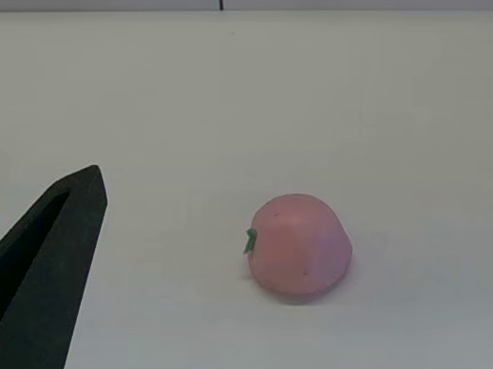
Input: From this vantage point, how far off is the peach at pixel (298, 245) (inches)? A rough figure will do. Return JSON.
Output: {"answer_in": 13}
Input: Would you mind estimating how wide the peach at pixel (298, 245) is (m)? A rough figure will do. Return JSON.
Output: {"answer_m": 0.06}
